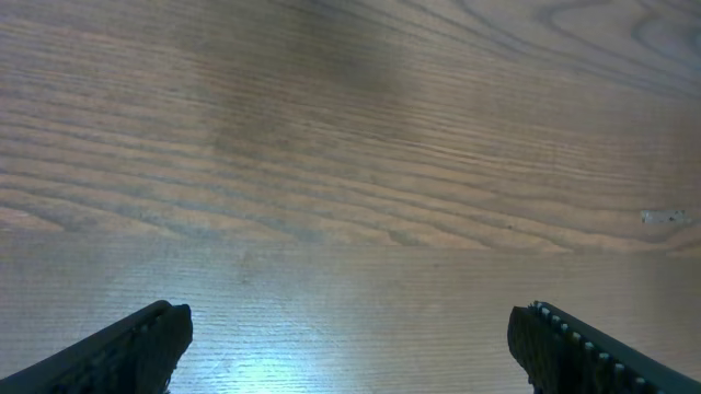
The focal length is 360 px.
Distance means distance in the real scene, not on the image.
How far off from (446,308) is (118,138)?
299 mm

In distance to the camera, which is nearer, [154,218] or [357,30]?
[154,218]

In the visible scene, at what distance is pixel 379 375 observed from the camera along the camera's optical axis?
30.3cm

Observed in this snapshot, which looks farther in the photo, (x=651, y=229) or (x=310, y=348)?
(x=651, y=229)

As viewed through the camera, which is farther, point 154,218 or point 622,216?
point 622,216

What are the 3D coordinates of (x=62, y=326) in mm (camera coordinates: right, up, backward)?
(-197, -88, -239)

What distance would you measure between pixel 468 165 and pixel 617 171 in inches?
7.63

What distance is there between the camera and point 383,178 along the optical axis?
31.1cm

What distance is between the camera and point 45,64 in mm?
242

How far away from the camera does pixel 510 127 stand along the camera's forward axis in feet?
1.16

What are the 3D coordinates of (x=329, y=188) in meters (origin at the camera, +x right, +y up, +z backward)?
(-0.020, 0.007, -0.297)

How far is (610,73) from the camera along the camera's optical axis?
0.40m

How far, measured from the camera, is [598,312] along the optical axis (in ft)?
1.24

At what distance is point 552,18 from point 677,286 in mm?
342

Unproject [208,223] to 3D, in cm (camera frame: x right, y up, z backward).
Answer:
(-10.9, -2.0, -26.8)

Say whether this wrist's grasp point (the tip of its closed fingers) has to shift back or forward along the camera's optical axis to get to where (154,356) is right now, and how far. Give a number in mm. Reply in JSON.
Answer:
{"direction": "back", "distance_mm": 17}

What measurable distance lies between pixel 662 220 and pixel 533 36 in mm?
263

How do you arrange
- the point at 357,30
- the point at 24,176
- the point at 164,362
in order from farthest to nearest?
the point at 357,30 → the point at 24,176 → the point at 164,362

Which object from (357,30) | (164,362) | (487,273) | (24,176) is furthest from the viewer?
(487,273)

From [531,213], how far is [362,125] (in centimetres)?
19.5

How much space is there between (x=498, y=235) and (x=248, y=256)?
0.764 ft

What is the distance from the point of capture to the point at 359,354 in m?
0.30

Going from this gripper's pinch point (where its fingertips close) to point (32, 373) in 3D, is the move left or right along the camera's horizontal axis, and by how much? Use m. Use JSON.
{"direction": "left", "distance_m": 0.052}

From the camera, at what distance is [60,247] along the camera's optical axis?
0.24 metres

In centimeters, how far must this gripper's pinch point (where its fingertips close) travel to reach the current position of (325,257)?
20.0

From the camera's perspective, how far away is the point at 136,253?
0.831ft

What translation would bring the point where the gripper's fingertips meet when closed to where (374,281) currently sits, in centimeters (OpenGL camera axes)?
(1.9, -3.8, -20.9)
